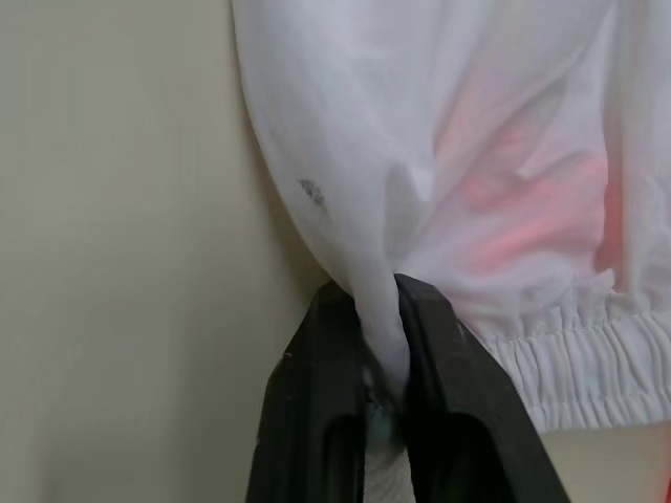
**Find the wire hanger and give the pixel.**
Not in the image

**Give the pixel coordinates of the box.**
No box in this image

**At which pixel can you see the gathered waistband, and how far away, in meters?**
(588, 356), 0.092m

